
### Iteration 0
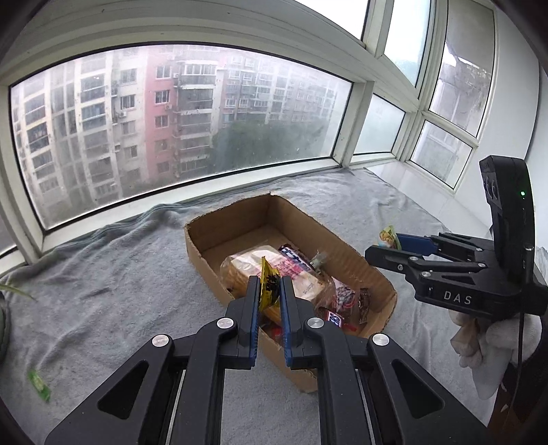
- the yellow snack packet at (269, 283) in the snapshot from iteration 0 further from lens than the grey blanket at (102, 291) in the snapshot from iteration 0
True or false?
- False

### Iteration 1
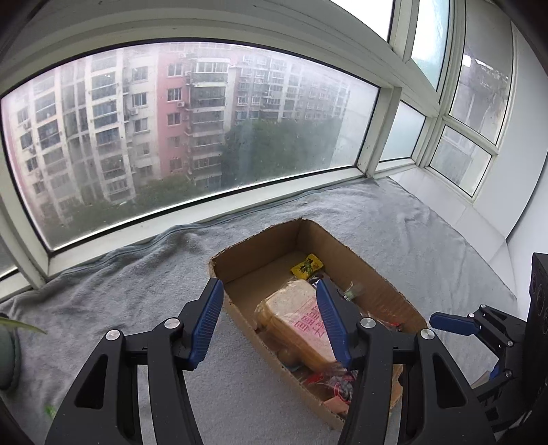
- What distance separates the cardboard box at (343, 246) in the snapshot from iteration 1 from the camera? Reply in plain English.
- The cardboard box at (343, 246) in the snapshot from iteration 1 sits about 0.281 m away.

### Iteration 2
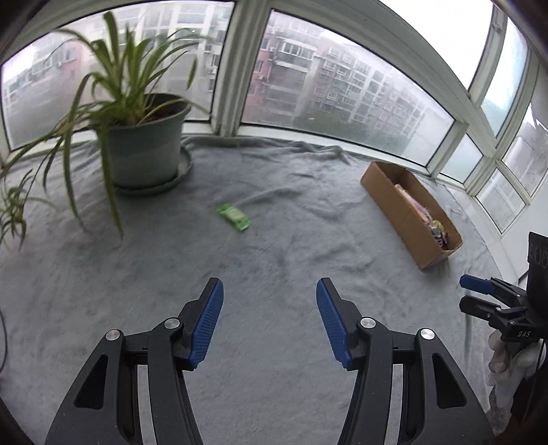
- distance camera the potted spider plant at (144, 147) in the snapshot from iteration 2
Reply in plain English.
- 0.206 m.
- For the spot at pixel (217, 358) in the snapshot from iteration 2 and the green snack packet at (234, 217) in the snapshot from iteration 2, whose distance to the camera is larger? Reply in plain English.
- The farther one is the green snack packet at (234, 217) in the snapshot from iteration 2.
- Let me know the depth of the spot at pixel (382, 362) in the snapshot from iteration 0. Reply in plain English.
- About 0.050 m from the camera.
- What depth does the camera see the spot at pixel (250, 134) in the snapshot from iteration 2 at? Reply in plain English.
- Its depth is about 0.434 m.
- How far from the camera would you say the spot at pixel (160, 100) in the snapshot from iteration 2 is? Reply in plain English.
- The spot at pixel (160, 100) in the snapshot from iteration 2 sits about 0.258 m away.
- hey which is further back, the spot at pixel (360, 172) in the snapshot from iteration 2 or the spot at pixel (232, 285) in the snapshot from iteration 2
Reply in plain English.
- That would be the spot at pixel (360, 172) in the snapshot from iteration 2.
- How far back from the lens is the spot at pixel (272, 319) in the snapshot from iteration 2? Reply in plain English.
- The depth is 0.201 m.
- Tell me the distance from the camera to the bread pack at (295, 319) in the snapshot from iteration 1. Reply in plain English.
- About 0.191 m.
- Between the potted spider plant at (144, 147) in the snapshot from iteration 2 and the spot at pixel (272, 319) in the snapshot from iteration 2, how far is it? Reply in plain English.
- It's about 0.244 m.
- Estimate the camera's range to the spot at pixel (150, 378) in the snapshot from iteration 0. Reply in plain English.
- Its depth is about 0.042 m.
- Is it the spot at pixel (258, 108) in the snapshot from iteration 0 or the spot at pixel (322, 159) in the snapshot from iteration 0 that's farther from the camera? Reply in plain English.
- The spot at pixel (322, 159) in the snapshot from iteration 0 lies farther out.
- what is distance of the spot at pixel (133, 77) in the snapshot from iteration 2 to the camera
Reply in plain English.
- Looks like 0.154 m.
